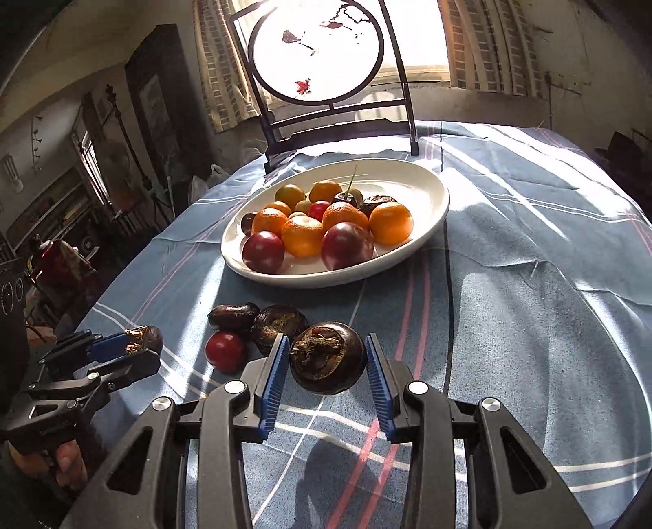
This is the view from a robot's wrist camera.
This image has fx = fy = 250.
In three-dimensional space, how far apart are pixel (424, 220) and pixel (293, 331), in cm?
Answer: About 16.0 cm, straight-line.
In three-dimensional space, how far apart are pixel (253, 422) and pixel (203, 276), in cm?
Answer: About 25.7 cm, straight-line.
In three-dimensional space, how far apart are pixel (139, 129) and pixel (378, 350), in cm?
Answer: About 224.8 cm, straight-line.
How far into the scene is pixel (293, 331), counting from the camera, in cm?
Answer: About 16.7 cm.
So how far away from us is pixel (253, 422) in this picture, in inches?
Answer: 2.6 in.
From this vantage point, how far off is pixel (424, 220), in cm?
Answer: 22.6 cm.
